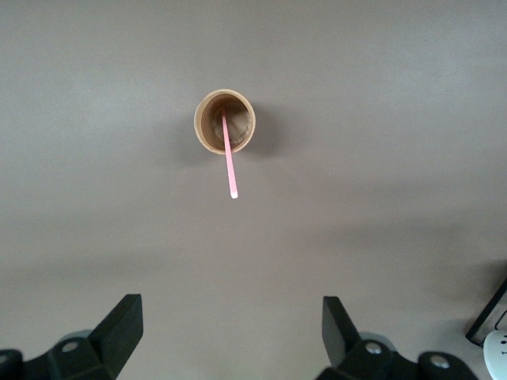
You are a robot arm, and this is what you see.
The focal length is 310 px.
The remaining forward travel before the fingers are even with the orange-brown cup located at (238, 127) is 36.6cm.
Measured from the fingertips, the pink chopstick located at (228, 158) is 24.1cm away.
